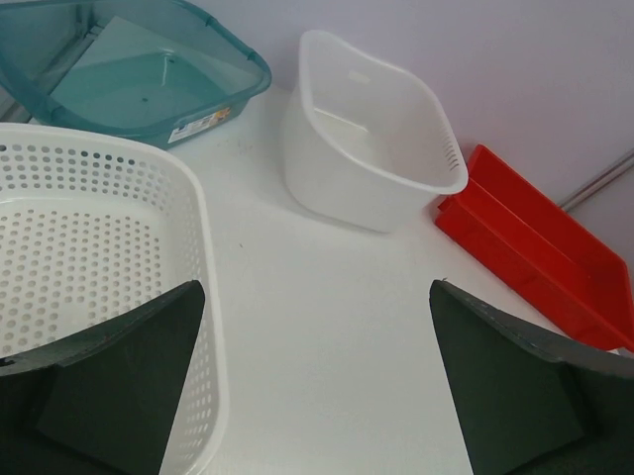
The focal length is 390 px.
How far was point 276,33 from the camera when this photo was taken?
719 millimetres

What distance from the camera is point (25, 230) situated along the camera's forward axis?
0.414 metres

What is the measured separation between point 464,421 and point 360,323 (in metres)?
0.427

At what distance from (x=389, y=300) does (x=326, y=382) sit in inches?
7.03

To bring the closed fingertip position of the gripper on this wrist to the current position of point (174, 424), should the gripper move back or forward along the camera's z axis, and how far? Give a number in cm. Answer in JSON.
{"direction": "forward", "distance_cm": 21.2}

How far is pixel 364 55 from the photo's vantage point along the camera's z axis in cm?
73.2

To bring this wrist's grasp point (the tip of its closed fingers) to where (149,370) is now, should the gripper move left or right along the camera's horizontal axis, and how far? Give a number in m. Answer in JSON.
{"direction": "left", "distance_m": 0.040}

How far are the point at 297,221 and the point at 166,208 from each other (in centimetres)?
19.9

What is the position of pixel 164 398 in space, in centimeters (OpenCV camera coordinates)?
(-4.1, 4.4, 11.4)

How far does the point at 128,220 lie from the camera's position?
477mm

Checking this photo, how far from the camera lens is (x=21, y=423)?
0.061 metres

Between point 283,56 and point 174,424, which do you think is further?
point 283,56

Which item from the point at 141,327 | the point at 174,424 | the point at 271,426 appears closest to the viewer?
the point at 141,327

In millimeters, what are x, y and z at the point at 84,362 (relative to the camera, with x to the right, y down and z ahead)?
(-43, 22, 76)

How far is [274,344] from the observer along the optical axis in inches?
18.29

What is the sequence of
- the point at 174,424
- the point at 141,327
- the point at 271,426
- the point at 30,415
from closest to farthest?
the point at 30,415
the point at 141,327
the point at 174,424
the point at 271,426

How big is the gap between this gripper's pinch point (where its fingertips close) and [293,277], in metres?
0.385

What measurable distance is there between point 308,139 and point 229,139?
17.8 centimetres

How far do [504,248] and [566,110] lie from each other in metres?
0.398

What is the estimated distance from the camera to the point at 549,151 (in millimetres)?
912

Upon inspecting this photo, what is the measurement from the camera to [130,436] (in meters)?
0.094

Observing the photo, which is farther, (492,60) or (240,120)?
(492,60)

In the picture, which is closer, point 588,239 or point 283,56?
point 283,56

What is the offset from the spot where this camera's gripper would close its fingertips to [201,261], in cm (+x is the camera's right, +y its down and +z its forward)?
(-10.6, -0.4, 24.9)

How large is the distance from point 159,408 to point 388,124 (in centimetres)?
79.2

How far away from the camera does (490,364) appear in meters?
0.095

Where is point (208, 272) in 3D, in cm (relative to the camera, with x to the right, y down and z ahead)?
(-9.6, 2.4, 38.2)
